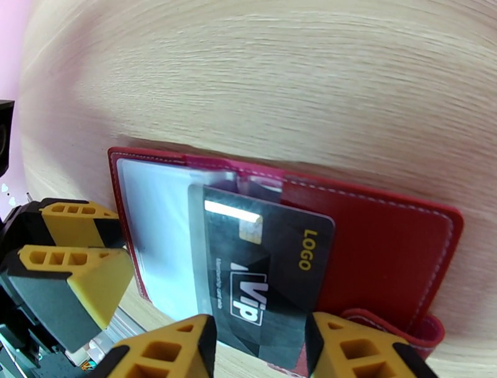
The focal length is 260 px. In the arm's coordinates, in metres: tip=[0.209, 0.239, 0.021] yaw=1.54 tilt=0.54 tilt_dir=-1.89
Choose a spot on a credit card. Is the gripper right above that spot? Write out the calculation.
Credit card: pixel (266, 253)
Going straight down, the gripper lands at: (274, 313)
Offset right in the image ~ -0.004 m
Offset up in the image ~ 0.027 m
Image right, in the arm's axes = (cos(yaw), sin(yaw)) = (cos(1.54), sin(1.54)) = (0.031, 1.000)
Image up, in the arm's axes = (-sin(yaw), cos(yaw)) = (-1.000, 0.031)
Move = offset right * image right + offset up * image up = -0.004 * (0.031, 1.000) + 0.027 * (-1.000, 0.031) = (-0.027, -0.003) m
Goal = tip + move = (0.209, 0.239) + (-0.027, -0.003) = (0.182, 0.236) m
Distance to move = sqrt((-0.027)**2 + (-0.003)**2) = 0.027 m
Lined up (within 0.02 m)? 0.027 >= 0.02, so no
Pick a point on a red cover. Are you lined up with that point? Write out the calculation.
Red cover: pixel (396, 242)
Going straight down, the gripper lands at: (274, 313)
Offset right in the image ~ 0.038 m
Offset up in the image ~ 0.040 m
Image right, in the arm's axes = (cos(yaw), sin(yaw)) = (cos(1.54), sin(1.54)) = (0.031, 1.000)
Image up, in the arm's axes = (-sin(yaw), cos(yaw)) = (-1.000, 0.031)
Move = offset right * image right + offset up * image up = 0.038 * (0.031, 1.000) + 0.040 * (-1.000, 0.031) = (-0.039, 0.039) m
Goal = tip + move = (0.209, 0.239) + (-0.039, 0.039) = (0.170, 0.278) m
Distance to move = sqrt((-0.039)**2 + 0.039**2) = 0.055 m
Lined up (within 0.02 m)? 0.055 >= 0.02, so no
